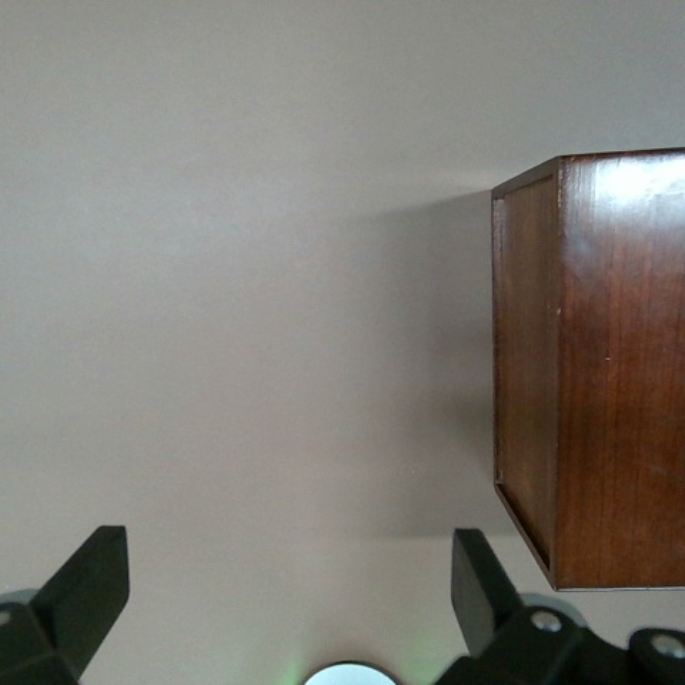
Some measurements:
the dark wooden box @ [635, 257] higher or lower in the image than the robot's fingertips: higher
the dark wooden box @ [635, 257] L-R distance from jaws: right by 24 centimetres
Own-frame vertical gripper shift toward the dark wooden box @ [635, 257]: up
